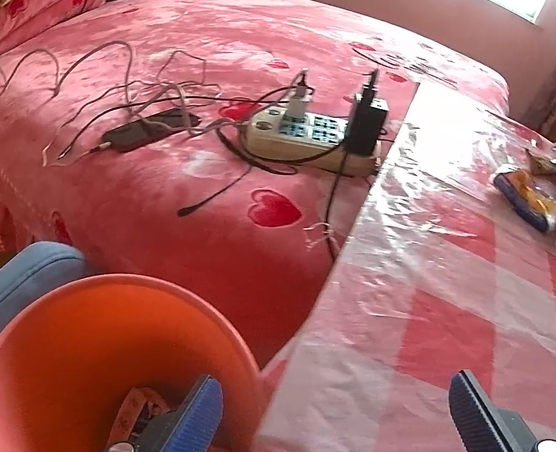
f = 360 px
I'm checking: pixel (541, 45) further than 3100 millimetres from the camera? Answer: No
Camera distance of pixel (245, 89) (mm)? Digits only. Answer: 598
What's farther from the viewpoint: pixel (32, 340) or pixel (160, 336)? Answer: pixel (160, 336)
Tell me whether pixel (227, 355) is closer to the camera than pixel (321, 255). Answer: Yes
Give me the range from the camera to pixel (40, 321). Give it in mm. Digits only. Answer: 217
